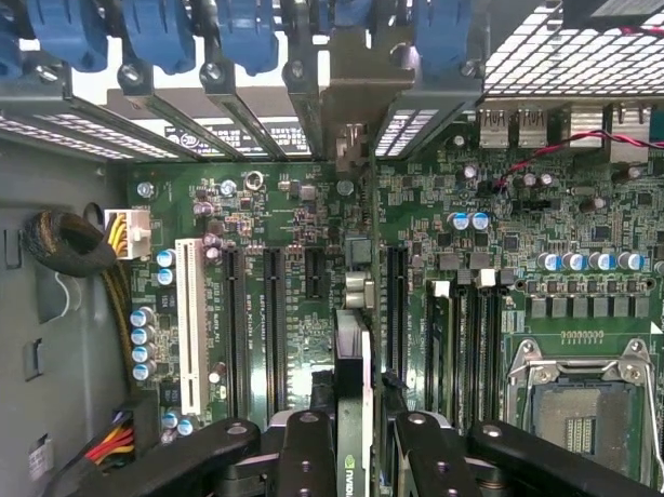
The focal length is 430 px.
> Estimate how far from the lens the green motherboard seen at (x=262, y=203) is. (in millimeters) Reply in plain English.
Its depth is about 215 millimeters.
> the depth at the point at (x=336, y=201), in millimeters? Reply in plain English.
I'd say 214 millimeters.
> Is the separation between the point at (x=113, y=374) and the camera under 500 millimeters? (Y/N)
Y
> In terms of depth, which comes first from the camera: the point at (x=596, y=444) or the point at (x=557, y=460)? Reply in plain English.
The point at (x=557, y=460) is nearer the lens.
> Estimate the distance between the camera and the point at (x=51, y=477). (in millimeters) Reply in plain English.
168 millimeters, roughly.
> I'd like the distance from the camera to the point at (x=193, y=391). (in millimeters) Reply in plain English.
That's 208 millimeters.
